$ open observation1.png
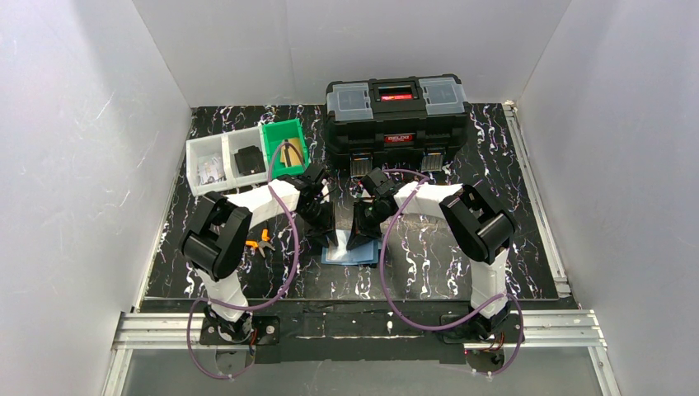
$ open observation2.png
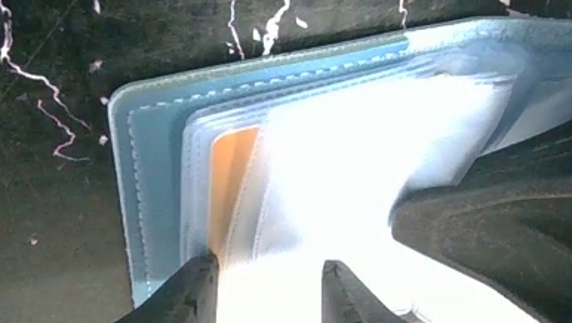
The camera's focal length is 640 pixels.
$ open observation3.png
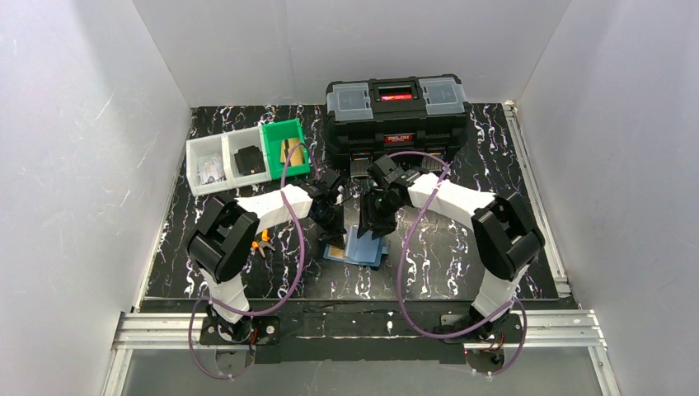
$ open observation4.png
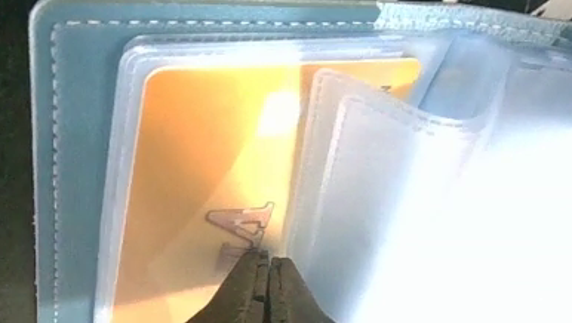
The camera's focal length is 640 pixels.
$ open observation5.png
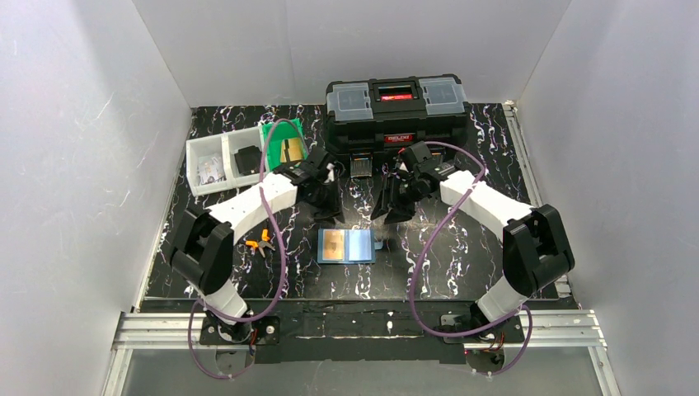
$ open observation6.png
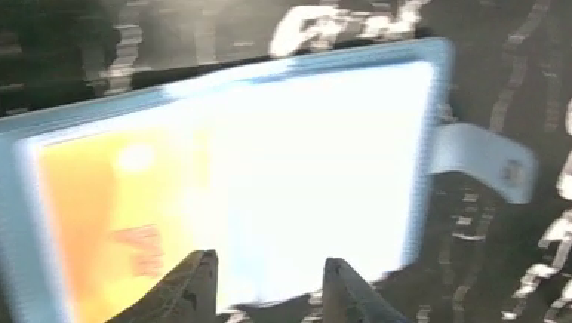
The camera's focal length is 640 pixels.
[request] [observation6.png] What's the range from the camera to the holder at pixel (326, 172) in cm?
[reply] Approximately 22.8 cm.
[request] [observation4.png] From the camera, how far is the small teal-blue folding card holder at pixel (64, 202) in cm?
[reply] Approximately 11.9 cm.
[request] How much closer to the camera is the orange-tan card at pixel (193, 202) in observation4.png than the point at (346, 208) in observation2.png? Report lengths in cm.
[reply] 2.6 cm.
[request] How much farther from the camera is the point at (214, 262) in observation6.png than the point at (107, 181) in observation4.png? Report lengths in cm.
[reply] 2.4 cm.
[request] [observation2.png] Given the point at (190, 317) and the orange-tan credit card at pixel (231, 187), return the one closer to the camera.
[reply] The point at (190, 317).
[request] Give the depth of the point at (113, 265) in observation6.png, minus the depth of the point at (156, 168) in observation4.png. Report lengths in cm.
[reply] 8.9 cm.
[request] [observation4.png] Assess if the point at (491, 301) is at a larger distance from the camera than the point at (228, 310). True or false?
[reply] True.
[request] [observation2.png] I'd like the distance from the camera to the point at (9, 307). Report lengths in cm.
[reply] Approximately 14.0 cm.
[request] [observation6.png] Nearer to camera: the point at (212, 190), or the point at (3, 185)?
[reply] The point at (3, 185).
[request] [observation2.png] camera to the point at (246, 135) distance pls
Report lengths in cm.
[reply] Approximately 12.6 cm.
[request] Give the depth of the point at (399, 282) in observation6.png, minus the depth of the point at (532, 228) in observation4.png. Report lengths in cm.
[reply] 14.3 cm.
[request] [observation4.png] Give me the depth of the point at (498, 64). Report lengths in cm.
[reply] Approximately 12.8 cm.
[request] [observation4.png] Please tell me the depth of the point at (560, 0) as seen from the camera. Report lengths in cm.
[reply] Approximately 13.6 cm.
